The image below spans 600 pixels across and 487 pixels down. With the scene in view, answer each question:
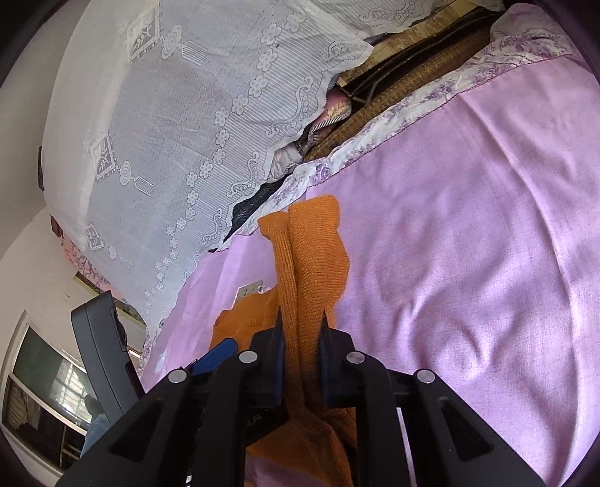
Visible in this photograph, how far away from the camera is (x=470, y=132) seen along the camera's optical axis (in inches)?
6.04

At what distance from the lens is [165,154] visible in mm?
534

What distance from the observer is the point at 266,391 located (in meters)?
0.06

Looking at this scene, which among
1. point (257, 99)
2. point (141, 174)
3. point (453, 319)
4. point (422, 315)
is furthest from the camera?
point (141, 174)

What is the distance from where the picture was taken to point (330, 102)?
414 mm

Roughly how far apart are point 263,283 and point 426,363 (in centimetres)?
27.6

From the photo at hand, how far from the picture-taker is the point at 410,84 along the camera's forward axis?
32.2cm

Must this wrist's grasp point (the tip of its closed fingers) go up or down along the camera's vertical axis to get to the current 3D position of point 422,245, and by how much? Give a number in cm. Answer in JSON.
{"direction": "up", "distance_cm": 4.5}

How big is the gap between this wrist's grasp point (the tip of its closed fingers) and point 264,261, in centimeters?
26.5

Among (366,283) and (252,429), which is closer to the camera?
(252,429)

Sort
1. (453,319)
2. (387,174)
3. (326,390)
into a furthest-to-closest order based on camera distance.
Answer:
(387,174) → (453,319) → (326,390)

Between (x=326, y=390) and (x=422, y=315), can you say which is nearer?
(x=326, y=390)

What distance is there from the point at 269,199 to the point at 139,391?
47.5 centimetres

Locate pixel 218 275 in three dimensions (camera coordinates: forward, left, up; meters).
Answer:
(0.541, 0.203, -0.048)

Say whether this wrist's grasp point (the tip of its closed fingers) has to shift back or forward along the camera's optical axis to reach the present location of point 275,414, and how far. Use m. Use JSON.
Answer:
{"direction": "back", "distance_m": 0.050}

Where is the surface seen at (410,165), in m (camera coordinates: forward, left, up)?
(0.210, -0.113, 0.095)

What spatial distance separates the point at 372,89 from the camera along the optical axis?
1.176 feet

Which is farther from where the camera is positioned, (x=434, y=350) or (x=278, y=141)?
(x=278, y=141)

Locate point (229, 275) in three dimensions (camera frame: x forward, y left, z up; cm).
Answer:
(45.2, 14.6, -3.9)

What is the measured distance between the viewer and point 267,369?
73 mm

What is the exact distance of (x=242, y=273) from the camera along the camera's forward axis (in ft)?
1.44

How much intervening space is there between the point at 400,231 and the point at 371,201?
0.07 meters

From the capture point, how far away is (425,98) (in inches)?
8.78

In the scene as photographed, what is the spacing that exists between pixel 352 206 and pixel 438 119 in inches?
5.86

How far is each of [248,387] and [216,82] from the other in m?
0.56

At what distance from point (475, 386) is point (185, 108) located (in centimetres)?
67.8

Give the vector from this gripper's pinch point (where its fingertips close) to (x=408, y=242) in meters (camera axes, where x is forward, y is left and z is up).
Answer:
(0.049, -0.088, 0.048)
